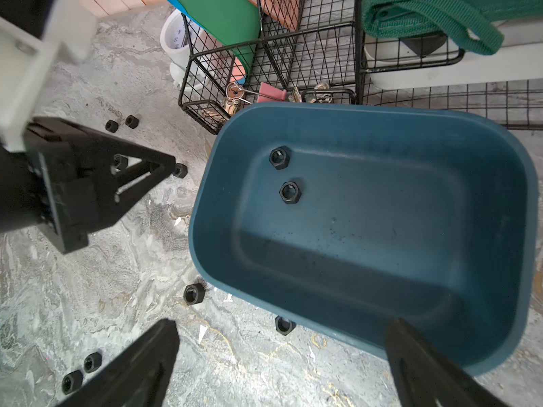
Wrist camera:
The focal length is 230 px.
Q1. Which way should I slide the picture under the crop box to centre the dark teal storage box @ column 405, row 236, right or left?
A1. Left

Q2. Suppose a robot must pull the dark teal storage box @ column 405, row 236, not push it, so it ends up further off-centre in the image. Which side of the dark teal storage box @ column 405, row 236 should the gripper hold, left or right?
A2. Right

